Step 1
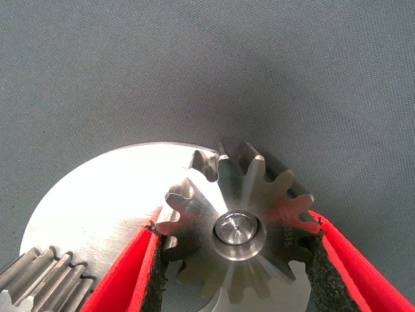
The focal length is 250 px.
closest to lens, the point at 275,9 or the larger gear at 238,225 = The larger gear at 238,225.
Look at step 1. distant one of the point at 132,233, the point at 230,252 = The point at 132,233.
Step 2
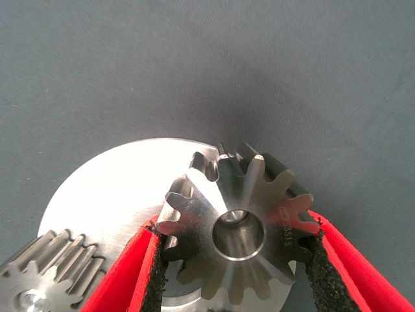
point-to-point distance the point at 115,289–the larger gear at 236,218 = 4 centimeters.
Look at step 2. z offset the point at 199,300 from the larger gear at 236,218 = 5 centimeters.
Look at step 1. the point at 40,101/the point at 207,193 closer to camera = The point at 207,193.
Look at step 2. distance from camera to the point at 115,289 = 6 centimeters.
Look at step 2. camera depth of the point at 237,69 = 12 centimeters.
